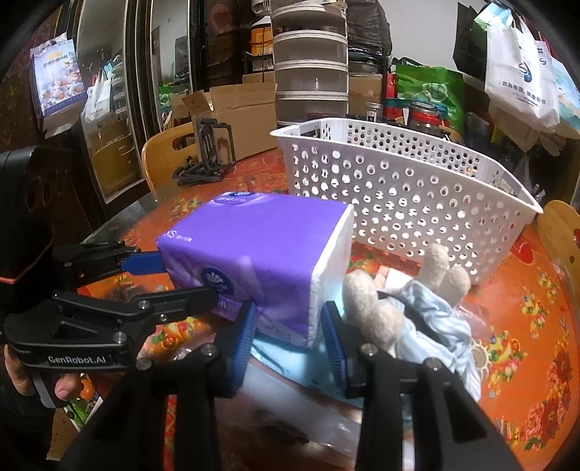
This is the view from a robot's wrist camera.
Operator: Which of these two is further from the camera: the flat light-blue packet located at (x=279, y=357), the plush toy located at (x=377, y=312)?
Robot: flat light-blue packet
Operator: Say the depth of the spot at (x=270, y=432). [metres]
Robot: 0.107
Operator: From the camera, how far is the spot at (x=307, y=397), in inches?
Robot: 4.7
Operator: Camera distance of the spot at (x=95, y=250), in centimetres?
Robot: 13.1
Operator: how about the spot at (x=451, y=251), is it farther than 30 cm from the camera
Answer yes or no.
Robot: No.
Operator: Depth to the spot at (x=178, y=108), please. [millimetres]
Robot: 1298
